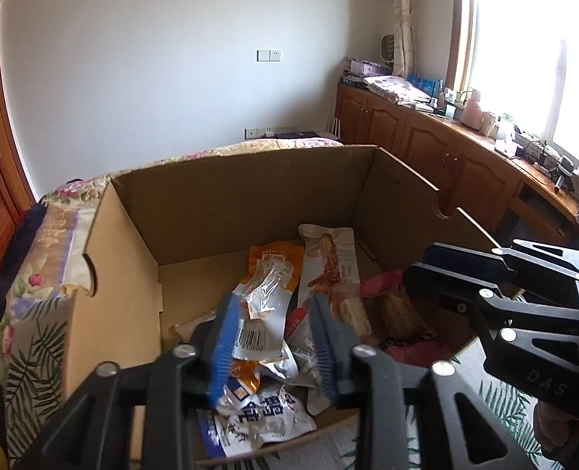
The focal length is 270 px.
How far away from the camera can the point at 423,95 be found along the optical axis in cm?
137.4

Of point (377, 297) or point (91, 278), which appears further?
point (377, 297)

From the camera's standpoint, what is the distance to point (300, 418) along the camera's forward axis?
169mm

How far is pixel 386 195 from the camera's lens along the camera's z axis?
0.29 meters

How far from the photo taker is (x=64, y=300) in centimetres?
22.5

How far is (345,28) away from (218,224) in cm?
208.4

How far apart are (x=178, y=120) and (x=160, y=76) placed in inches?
13.73

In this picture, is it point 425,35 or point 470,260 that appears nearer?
point 470,260

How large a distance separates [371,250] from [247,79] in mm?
1726

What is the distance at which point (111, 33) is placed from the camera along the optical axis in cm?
98.2

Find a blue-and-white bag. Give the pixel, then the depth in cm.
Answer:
(260,416), 16.2 cm

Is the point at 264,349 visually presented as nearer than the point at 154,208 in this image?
Yes

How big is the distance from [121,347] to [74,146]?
6.375ft

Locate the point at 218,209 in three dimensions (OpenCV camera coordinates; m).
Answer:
(-0.074, -0.027, 0.273)

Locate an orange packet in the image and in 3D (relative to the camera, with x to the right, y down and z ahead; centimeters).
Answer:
[278,257], at (-1.2, 2.4, 28.5)

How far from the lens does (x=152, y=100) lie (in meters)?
1.42

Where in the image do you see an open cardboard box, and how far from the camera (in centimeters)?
[243,198], 27.6 centimeters

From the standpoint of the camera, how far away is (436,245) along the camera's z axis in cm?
14.4

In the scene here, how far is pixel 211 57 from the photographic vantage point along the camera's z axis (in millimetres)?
1402

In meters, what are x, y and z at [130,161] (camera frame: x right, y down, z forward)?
(-1.135, -0.531, 1.611)
